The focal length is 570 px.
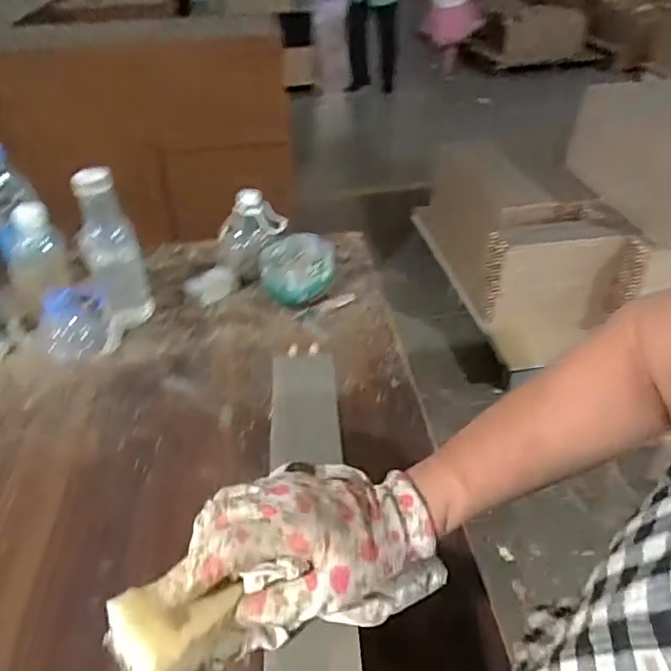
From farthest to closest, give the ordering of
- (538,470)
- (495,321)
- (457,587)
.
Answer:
(495,321), (457,587), (538,470)

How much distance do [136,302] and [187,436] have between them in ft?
0.839

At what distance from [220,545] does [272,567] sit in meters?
0.031

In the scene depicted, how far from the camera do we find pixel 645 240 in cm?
171.2

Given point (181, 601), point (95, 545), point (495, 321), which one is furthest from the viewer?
point (495, 321)

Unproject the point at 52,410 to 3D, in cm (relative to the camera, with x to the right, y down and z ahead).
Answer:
(-32.5, 8.6, 65.0)

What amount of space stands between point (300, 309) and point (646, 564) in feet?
2.015

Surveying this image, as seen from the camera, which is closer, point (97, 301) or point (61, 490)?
point (61, 490)

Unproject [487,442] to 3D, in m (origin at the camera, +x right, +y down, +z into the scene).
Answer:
(0.101, 0.071, 0.376)

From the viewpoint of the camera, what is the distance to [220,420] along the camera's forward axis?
649 mm

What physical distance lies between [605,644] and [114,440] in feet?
1.698

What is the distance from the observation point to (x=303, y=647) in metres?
0.330

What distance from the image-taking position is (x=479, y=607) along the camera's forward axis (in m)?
0.457

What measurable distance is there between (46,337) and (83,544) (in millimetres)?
307

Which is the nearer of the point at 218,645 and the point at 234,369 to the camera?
the point at 218,645

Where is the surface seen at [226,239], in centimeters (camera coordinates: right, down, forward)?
(-16.9, -14.9, 88.5)

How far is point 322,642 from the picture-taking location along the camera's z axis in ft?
1.092

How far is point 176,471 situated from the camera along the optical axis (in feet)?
1.975

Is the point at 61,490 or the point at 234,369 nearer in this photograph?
the point at 61,490

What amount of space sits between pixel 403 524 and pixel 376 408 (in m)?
0.321

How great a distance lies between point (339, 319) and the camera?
79.8 cm

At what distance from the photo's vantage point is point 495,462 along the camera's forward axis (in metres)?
0.361

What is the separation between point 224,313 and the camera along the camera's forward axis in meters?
0.808
